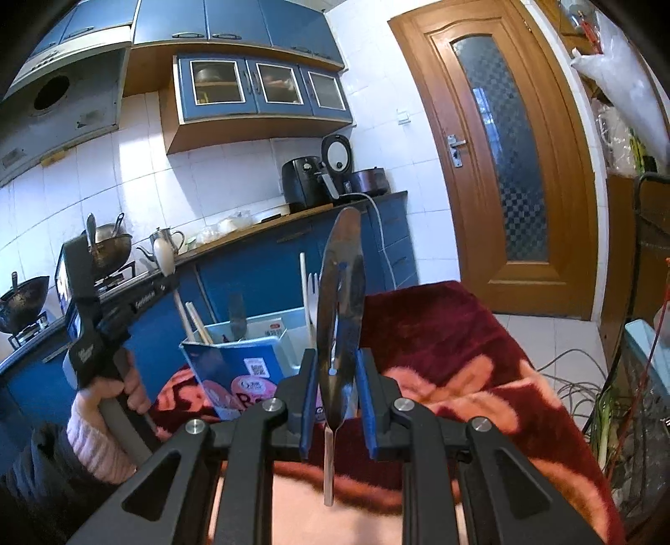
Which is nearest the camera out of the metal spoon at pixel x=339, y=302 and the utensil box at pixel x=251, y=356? the metal spoon
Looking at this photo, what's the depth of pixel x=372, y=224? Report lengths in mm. 1221 millimetres
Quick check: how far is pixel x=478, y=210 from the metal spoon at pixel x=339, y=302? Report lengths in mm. 1347 millimetres
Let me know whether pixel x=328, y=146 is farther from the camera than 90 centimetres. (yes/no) yes
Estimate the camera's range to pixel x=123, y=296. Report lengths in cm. 48.8 centimetres
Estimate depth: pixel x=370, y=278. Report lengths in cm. 123.8 centimetres
